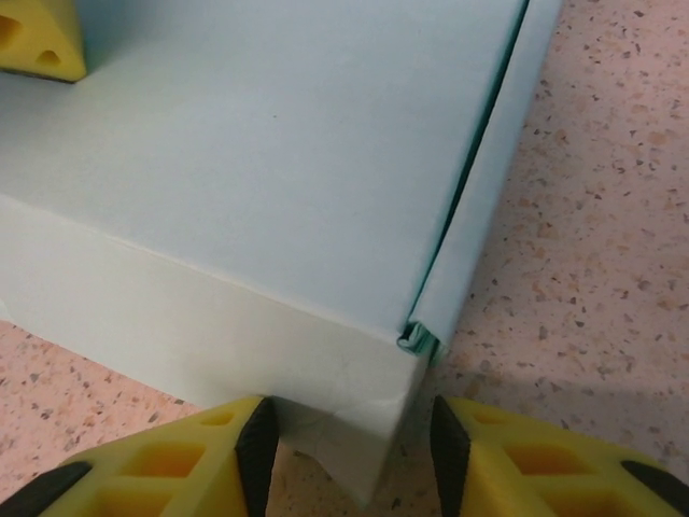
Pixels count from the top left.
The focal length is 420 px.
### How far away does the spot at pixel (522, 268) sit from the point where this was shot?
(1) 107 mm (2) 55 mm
1

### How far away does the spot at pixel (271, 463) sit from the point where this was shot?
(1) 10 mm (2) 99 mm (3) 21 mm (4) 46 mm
2

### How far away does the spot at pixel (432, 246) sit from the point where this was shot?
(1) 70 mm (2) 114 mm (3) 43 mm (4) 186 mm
1

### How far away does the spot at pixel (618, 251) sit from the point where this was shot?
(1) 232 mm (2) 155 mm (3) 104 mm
3

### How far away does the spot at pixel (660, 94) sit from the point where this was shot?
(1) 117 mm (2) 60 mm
1

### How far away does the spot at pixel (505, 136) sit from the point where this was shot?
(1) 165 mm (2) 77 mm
2

